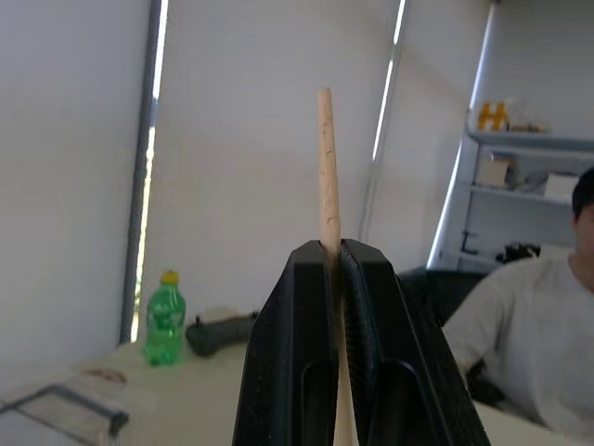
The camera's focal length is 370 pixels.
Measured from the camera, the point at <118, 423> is 43 cm away.
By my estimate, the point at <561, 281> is 88 cm from the camera.
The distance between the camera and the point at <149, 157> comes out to 87 cm.
